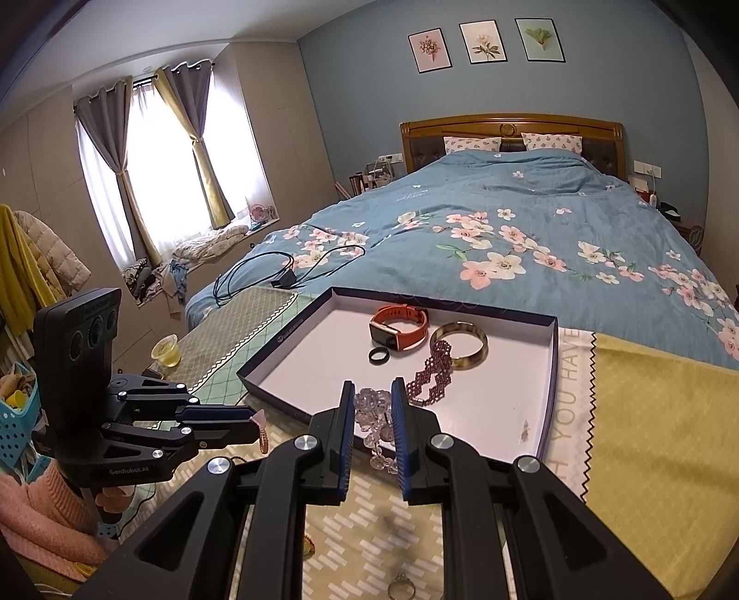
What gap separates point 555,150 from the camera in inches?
50.45

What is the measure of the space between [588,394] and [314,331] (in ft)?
1.088

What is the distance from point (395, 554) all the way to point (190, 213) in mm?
2732

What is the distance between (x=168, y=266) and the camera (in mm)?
1746

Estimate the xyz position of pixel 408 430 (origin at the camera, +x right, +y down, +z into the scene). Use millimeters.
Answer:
(12, 36, 86)

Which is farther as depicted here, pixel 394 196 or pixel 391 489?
pixel 394 196

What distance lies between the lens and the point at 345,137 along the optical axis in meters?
2.412

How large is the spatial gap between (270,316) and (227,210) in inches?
92.93

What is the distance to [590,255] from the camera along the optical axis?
0.576m

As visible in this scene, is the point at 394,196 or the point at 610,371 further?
the point at 394,196

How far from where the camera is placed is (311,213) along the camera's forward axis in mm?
2684

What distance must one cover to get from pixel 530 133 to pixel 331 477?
2.253 m

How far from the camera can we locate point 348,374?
298 millimetres

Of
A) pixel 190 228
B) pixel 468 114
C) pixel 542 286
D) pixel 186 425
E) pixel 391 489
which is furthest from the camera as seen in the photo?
pixel 190 228

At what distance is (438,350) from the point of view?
278 mm

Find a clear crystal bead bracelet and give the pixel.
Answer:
(374,418)

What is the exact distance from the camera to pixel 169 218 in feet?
6.142

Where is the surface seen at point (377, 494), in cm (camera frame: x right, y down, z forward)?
(0.5, 13.2, 18.6)
